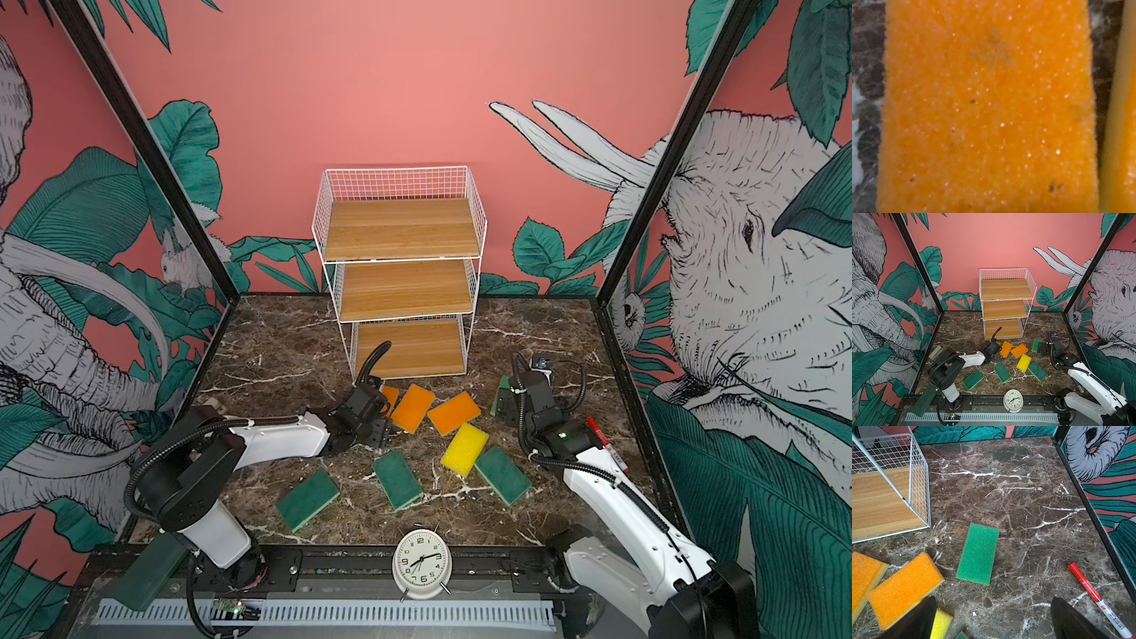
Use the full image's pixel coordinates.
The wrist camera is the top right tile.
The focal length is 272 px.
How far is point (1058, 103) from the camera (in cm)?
8.3
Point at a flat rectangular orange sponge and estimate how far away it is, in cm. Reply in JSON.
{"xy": [985, 107], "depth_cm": 8.4}
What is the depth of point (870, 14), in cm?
11.4
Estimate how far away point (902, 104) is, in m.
0.085
